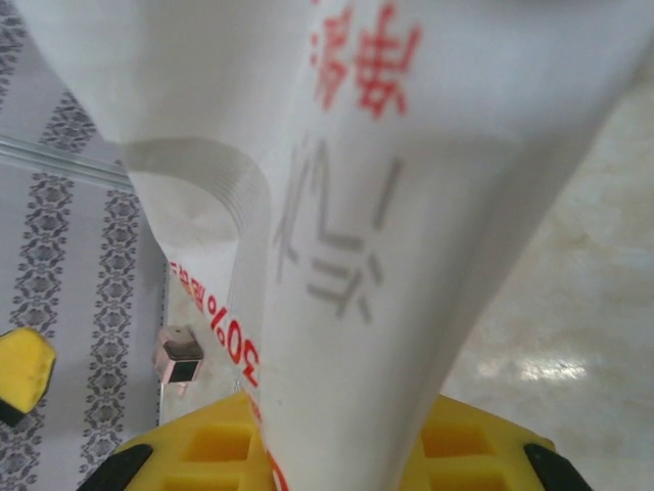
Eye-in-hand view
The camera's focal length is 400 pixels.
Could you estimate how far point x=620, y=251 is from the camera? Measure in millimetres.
283 mm

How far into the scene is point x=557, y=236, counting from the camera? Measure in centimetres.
31.4 cm

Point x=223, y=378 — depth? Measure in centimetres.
61.7 cm

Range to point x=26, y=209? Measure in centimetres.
74.4 cm

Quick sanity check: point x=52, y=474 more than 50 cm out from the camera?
yes

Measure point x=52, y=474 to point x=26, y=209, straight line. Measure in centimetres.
47.6 cm

